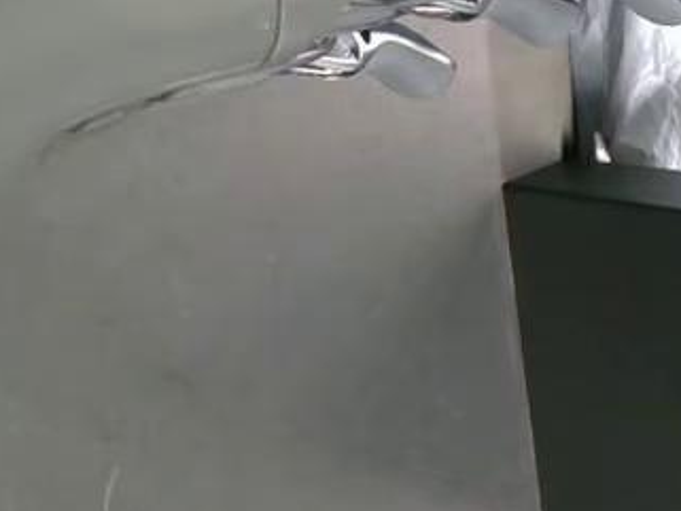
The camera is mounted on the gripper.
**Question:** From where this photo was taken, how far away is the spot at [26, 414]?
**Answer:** 24.1cm or so.

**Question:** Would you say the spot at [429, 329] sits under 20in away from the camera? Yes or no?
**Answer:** yes

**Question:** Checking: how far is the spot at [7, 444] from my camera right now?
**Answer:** Somewhere near 23.9cm.

